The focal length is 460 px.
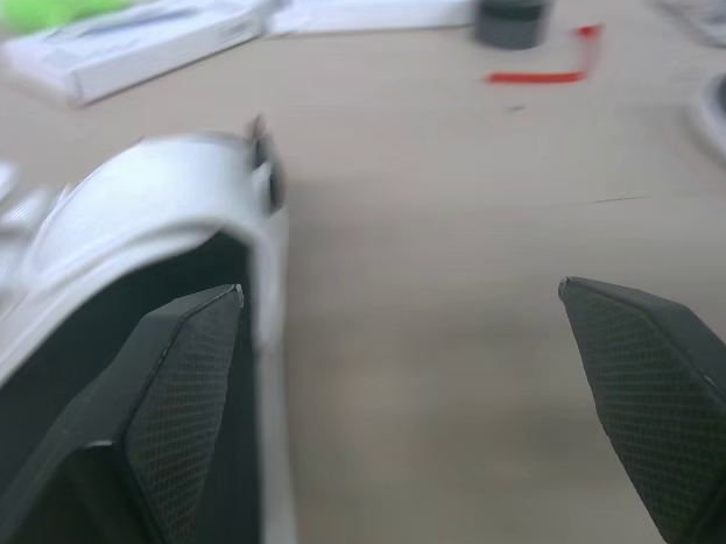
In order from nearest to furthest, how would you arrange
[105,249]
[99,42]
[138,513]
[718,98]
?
[138,513]
[105,249]
[718,98]
[99,42]

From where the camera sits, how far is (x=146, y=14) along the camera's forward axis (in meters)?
0.40

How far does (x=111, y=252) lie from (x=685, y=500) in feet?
0.48

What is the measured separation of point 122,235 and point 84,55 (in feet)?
0.96

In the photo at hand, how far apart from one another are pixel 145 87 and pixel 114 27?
71 millimetres

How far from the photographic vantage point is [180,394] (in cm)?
6.8

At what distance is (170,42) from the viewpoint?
36.8 centimetres

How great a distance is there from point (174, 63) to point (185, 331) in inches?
14.81

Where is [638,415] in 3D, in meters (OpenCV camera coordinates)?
(0.045, 0.024, 0.074)

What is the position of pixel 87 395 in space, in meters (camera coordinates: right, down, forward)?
(-0.037, 0.017, 0.061)

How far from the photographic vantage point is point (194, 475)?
2.79 inches

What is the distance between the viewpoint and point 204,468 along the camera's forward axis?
0.08m

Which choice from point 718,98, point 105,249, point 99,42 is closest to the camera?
point 105,249

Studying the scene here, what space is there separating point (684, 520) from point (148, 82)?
41.8 cm

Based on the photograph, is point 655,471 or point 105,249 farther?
point 105,249

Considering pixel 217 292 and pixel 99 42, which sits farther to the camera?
pixel 99 42

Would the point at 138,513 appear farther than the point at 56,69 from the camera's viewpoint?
No

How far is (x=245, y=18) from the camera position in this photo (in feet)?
1.30

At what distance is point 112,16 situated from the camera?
401 millimetres

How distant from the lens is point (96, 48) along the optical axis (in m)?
0.35

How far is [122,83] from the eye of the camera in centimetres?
35.8

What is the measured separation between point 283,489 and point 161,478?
0.09 metres

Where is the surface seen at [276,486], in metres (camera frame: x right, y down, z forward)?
(-0.026, 0.066, 0.140)
